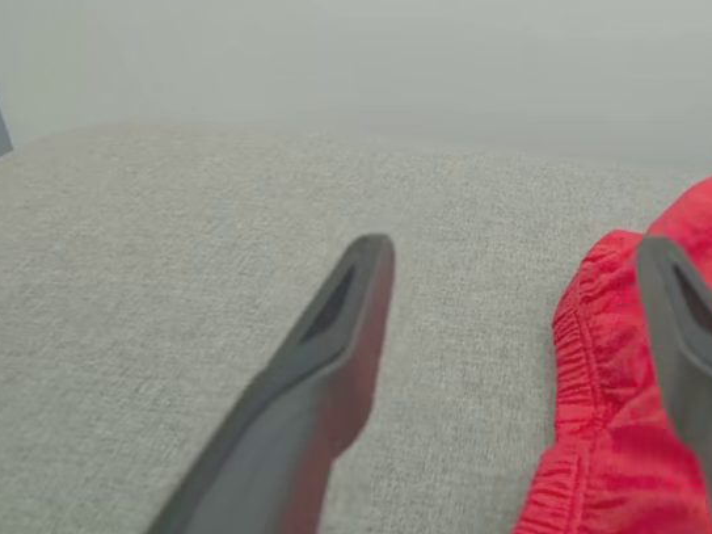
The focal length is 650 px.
The z-distance from the camera to pixel (670, 501) is 14.2 cm.
Taking depth into account, pixel (510, 479) and pixel (472, 186) are 20.0 cm apart.
Seen from the camera, pixel (574, 43) lies at a depth of 61.1 cm.
